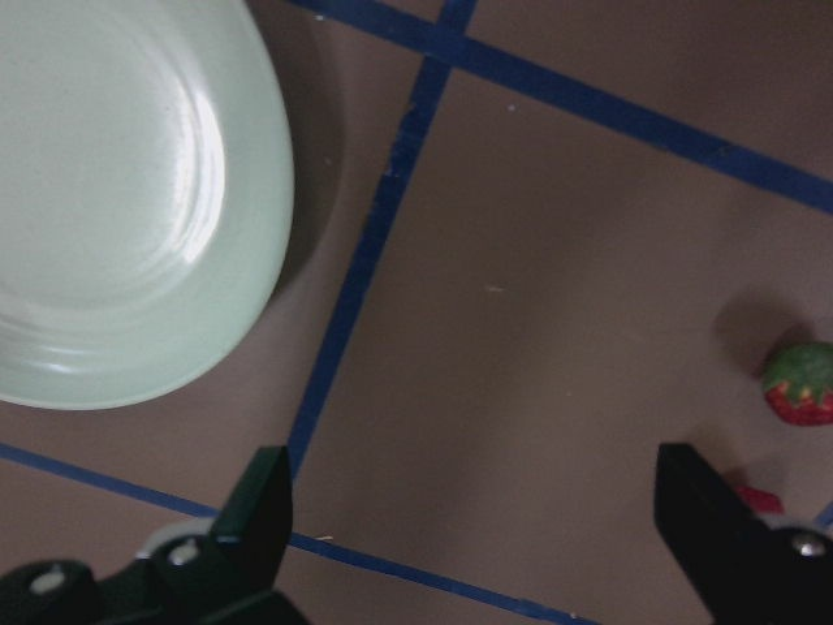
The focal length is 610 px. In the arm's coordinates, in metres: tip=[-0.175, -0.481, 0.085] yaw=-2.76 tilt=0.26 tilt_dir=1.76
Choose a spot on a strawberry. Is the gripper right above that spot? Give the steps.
Strawberry: pixel (799, 371)
Going straight down, the gripper lands at: (471, 312)
Offset right in the picture ~ 0.119 m
Offset up in the picture ~ -0.017 m
Picture right, in the arm's axes = (cos(yaw), sin(yaw)) = (cos(-2.76), sin(-2.76)) = (-0.928, -0.372)
Picture up, in the arm's axes = (-sin(yaw), cos(yaw)) = (0.372, -0.928)
Move = offset right * picture right + offset up * picture up = 0.119 * (-0.928, -0.372) + (-0.017) * (0.372, -0.928) = (-0.117, -0.028) m
Goal = tip + move = (-0.175, -0.481) + (-0.117, -0.028) = (-0.292, -0.509) m
Distance to move = sqrt((-0.117)**2 + (-0.028)**2) = 0.120 m
Lined up (within 0.02 m)? 0.120 >= 0.02, so no
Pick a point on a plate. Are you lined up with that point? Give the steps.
Plate: pixel (146, 156)
Going straight down, the gripper lands at: (471, 312)
Offset right in the picture ~ -0.112 m
Offset up in the picture ~ 0.062 m
Picture right, in the arm's axes = (cos(yaw), sin(yaw)) = (cos(-2.76), sin(-2.76)) = (-0.928, -0.372)
Picture up, in the arm's axes = (-sin(yaw), cos(yaw)) = (0.372, -0.928)
Move = offset right * picture right + offset up * picture up = -0.112 * (-0.928, -0.372) + 0.062 * (0.372, -0.928) = (0.127, -0.016) m
Goal = tip + move = (-0.175, -0.481) + (0.127, -0.016) = (-0.048, -0.497) m
Distance to move = sqrt(0.127**2 + (-0.016)**2) = 0.128 m
Lined up (within 0.02 m)? 0.128 >= 0.02, so no
